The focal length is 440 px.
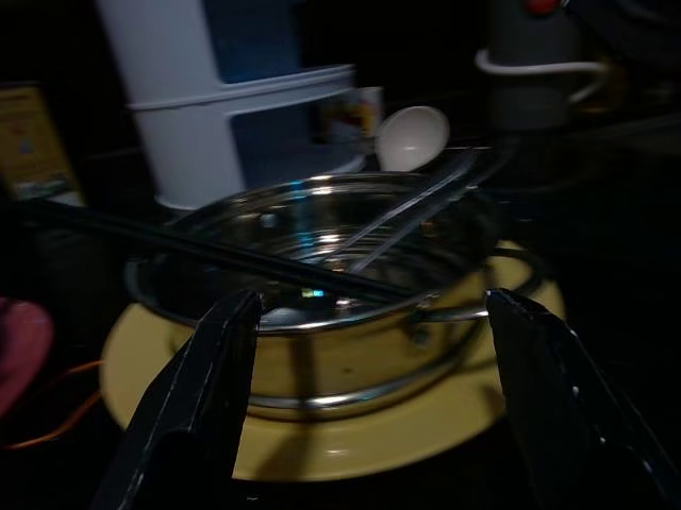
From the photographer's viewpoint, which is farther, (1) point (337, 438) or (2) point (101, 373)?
(2) point (101, 373)

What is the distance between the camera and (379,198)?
0.859ft

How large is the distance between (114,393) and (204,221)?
0.347 feet

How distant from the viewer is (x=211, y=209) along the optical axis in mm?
256

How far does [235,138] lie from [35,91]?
24.8 centimetres

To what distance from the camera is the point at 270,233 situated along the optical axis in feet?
0.87

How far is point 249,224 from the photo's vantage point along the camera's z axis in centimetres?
26.3

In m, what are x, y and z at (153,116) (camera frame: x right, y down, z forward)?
(-0.170, -0.124, 0.395)

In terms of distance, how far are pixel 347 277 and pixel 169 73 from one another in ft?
0.94

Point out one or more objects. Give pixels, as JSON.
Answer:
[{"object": "clear utensil", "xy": [409, 211]}]

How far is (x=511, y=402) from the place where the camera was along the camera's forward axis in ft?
0.30

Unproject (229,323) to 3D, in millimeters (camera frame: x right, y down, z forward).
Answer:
(-22, 14, 87)

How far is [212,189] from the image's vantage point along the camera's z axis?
16.20 inches

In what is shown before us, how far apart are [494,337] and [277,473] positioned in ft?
0.28

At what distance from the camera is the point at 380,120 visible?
22.18 inches

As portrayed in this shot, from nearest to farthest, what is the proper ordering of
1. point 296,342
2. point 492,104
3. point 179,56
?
1. point 296,342
2. point 179,56
3. point 492,104

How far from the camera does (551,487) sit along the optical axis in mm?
74

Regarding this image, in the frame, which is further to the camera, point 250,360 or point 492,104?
point 492,104
